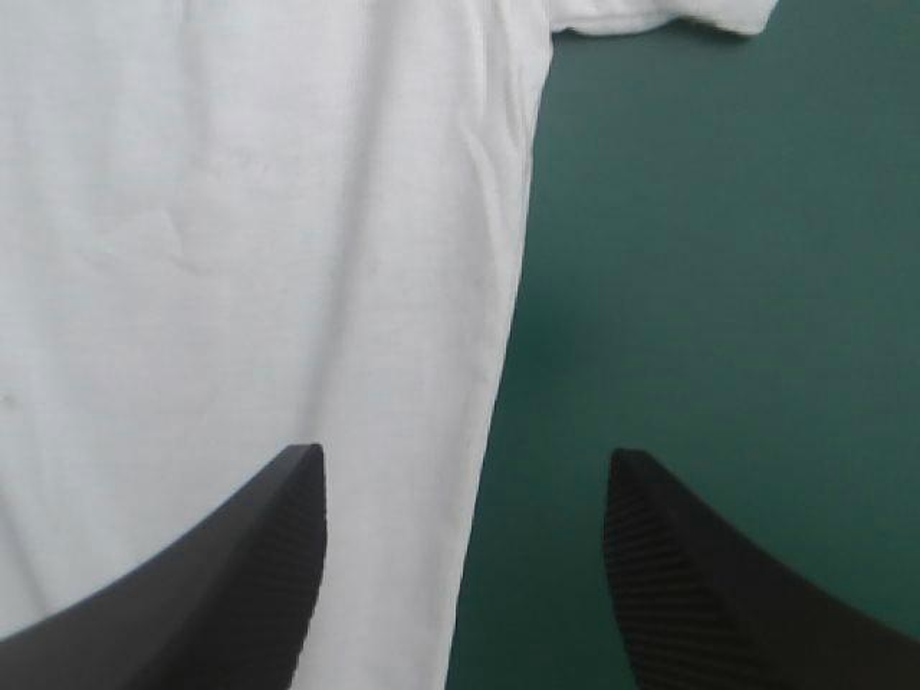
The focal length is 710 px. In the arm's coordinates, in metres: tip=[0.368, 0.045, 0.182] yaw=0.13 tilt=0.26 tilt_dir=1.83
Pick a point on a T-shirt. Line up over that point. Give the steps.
T-shirt: at (216, 216)
Spot straight below the gripper: (473, 382)
Error right in the picture: about -0.078 m
Error up in the picture: about 0.051 m
Picture right, in the arm's axes = (cos(yaw), sin(yaw)) = (cos(0.13), sin(0.13)) = (0.992, 0.130)
Picture up, in the arm's axes = (-sin(yaw), cos(yaw)) = (-0.130, 0.992)
Move = error right * picture right + error up * picture up = -0.078 * (0.992, 0.130) + 0.051 * (-0.130, 0.992) = (-0.084, 0.040) m
Goal = tip + move = (0.368, 0.045) + (-0.084, 0.040) = (0.284, 0.085) m
Length of the move = sqrt((-0.084)^2 + 0.040^2) = 0.093 m
Lined up before moving (within 0.02 m)? 0.093 >= 0.02, so no
